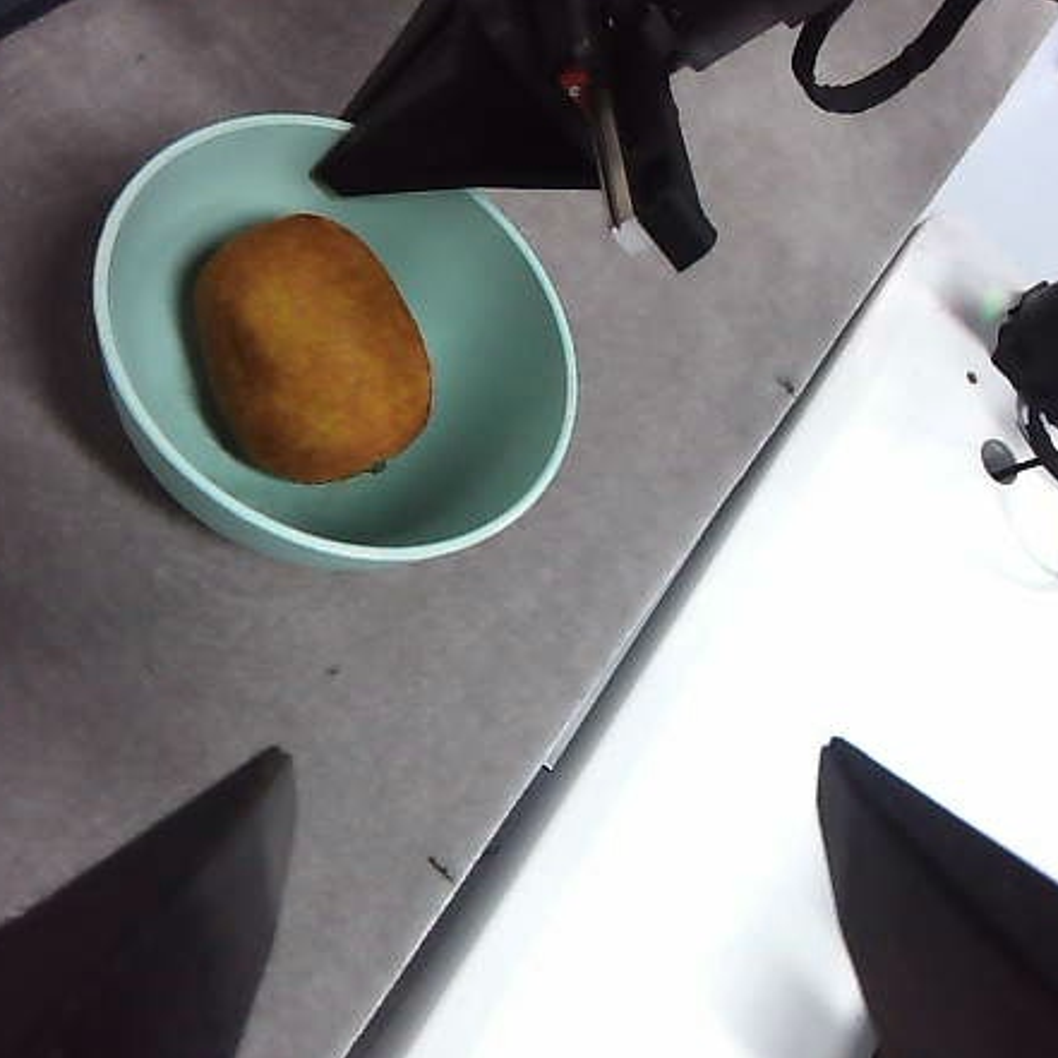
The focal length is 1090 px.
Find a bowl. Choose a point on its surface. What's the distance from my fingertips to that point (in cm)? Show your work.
Where the fingertips would meet: at (569, 774), depth ≈ 12.3 cm
Bowl: at (481, 296), depth ≈ 30.9 cm
Ahead = object depth − fingertip depth = 30.9 − 12.3 = 18.6 cm
Right of the fingertips ≈ -2.4 cm
Down from the fingertips ≈ -9.1 cm
Total distance = √(ahead² + right² + down²) = √(18.6² + (-2.4)² + (-9.1)²) = 20.8 cm
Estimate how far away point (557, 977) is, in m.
0.30
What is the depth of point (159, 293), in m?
0.28
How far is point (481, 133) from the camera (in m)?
0.27
